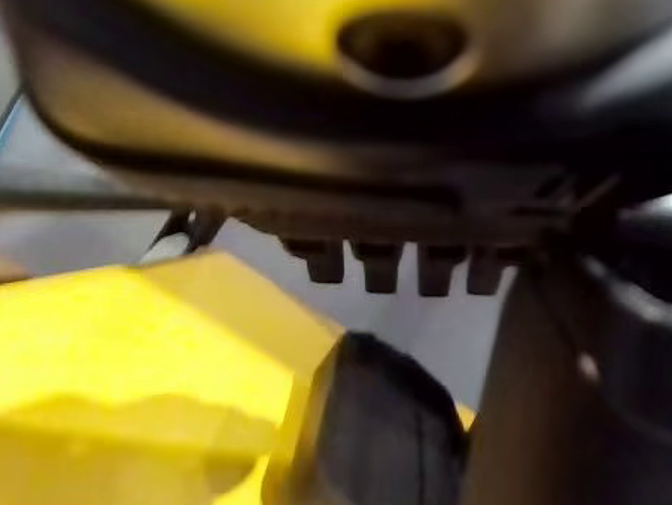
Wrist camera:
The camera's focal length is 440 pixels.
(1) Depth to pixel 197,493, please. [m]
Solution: It's about 0.209 m away.
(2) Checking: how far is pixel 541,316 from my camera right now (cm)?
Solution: Pixel 541,316 sits about 5.3 cm away.
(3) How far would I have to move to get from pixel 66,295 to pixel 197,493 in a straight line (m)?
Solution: I get 0.163 m.
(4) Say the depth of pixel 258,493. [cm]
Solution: Roughly 22.4 cm.
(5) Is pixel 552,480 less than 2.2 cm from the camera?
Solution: No.
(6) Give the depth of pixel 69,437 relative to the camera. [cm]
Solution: Depth: 20.9 cm.
